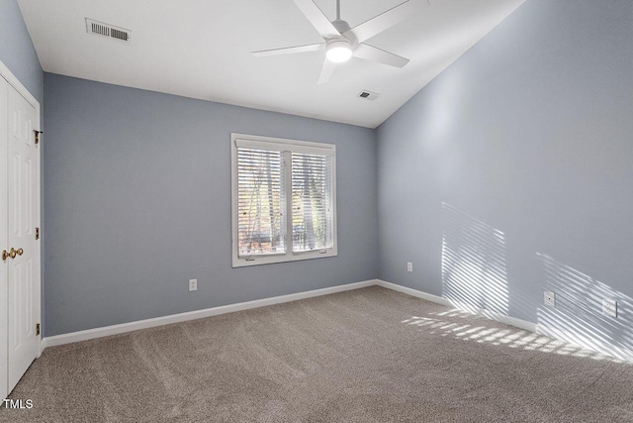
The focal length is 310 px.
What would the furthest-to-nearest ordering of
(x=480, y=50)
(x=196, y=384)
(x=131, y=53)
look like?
(x=480, y=50), (x=131, y=53), (x=196, y=384)

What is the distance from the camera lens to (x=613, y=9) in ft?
8.17

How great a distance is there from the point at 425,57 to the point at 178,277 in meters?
3.77

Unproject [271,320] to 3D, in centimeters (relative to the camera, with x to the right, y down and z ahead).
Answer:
(-50, 122, 347)

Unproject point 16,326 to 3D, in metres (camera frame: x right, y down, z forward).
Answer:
(-2.16, 0.83, 2.23)

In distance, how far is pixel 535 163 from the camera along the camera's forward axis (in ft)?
9.96

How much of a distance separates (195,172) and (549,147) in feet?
12.0

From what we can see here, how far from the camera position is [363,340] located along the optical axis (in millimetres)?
2924

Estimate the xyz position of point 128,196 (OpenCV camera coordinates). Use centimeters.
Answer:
(-196, -15, 322)

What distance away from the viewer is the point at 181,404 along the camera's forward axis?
6.45 ft

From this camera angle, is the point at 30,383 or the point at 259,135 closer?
the point at 30,383

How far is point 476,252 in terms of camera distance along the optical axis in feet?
11.7

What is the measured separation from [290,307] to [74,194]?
260cm

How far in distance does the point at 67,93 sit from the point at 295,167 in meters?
2.54

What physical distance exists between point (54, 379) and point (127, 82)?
107 inches

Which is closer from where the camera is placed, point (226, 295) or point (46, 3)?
point (46, 3)

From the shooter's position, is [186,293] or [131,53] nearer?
[131,53]

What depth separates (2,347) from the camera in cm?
197

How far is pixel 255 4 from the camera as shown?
2.52 meters

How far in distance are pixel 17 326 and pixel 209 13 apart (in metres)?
2.80

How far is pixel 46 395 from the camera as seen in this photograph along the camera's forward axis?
82.0 inches

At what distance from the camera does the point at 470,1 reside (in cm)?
286

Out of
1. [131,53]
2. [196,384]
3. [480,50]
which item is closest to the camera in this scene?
[196,384]
